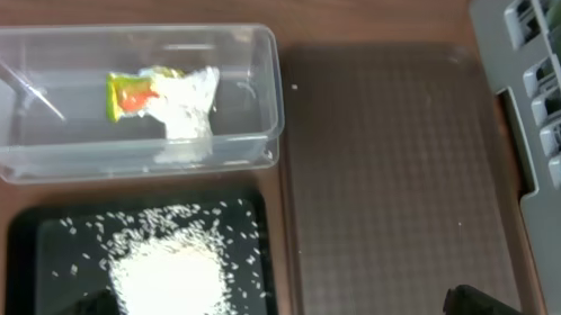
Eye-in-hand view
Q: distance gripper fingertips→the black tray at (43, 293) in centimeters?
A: 40.3 centimetres
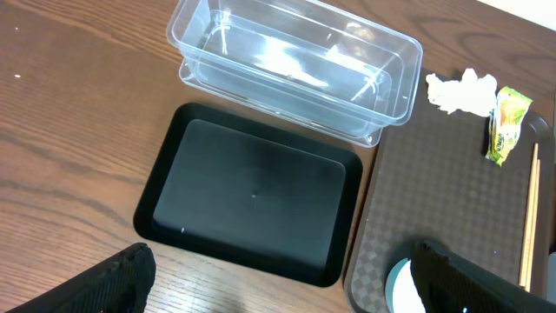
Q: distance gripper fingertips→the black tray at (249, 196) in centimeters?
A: 30.8 centimetres
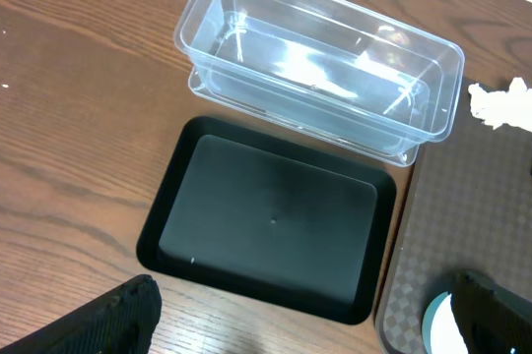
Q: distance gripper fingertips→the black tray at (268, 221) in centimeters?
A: 30.8 centimetres
